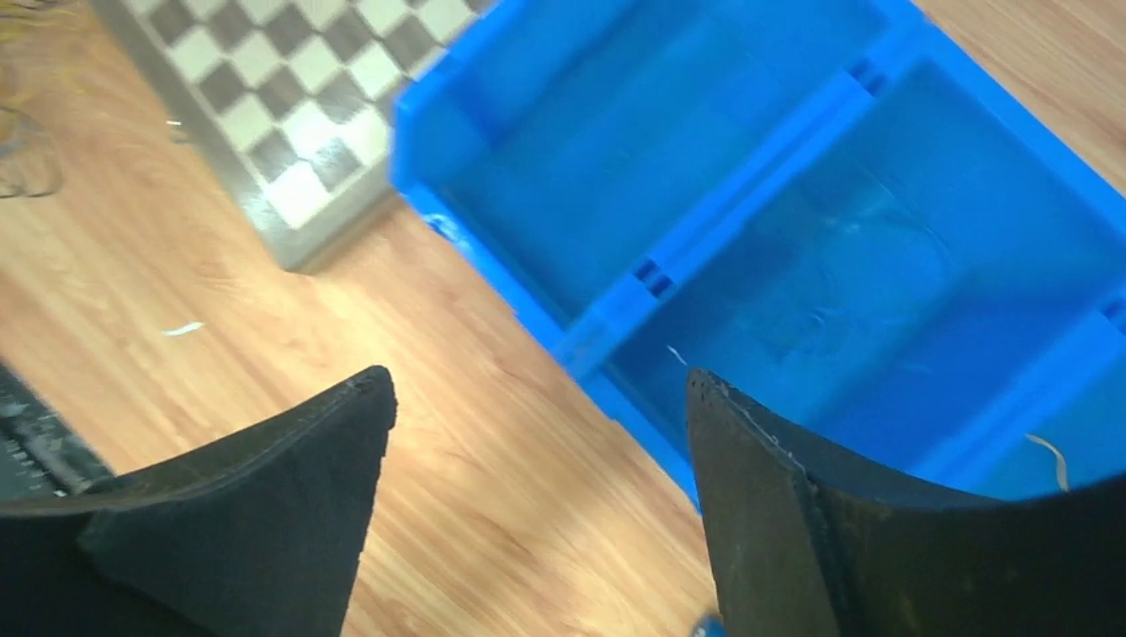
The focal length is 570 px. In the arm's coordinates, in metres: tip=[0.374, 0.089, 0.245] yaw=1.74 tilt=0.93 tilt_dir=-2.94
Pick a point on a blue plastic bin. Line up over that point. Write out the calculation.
Blue plastic bin: pixel (752, 195)
Where the gripper would land: (565, 365)
Error right in the picture: about 0.090 m
Error up in the picture: about 0.079 m
Picture right, in the arm's axes = (cos(yaw), sin(yaw)) = (cos(1.74), sin(1.74)) = (-0.168, 0.986)
Picture up, in the arm's axes = (-sin(yaw), cos(yaw)) = (-0.986, -0.168)
Move = error right * picture right + error up * picture up = 0.090 * (-0.168, 0.986) + 0.079 * (-0.986, -0.168) = (-0.093, 0.075) m
Goal = tip + move = (0.374, 0.089) + (-0.093, 0.075) = (0.281, 0.164) m
Distance to move = sqrt((-0.093)^2 + 0.075^2) = 0.119 m
Lined up already (within 0.02 m)? 0.119 >= 0.02, so no
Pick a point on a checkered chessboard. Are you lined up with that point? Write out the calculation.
Checkered chessboard: pixel (295, 67)
Where the gripper would land: (565, 365)
Error right in the picture: about -0.180 m
Error up in the picture: about 0.198 m
Picture right, in the arm's axes = (cos(yaw), sin(yaw)) = (cos(1.74), sin(1.74)) = (-0.168, 0.986)
Picture up, in the arm's axes = (-sin(yaw), cos(yaw)) = (-0.986, -0.168)
Move = error right * picture right + error up * picture up = -0.180 * (-0.168, 0.986) + 0.198 * (-0.986, -0.168) = (-0.165, -0.211) m
Goal = tip + move = (0.374, 0.089) + (-0.165, -0.211) = (0.209, -0.122) m
Distance to move = sqrt((-0.165)^2 + (-0.211)^2) = 0.268 m
Lined up (within 0.02 m)? 0.268 >= 0.02, so no
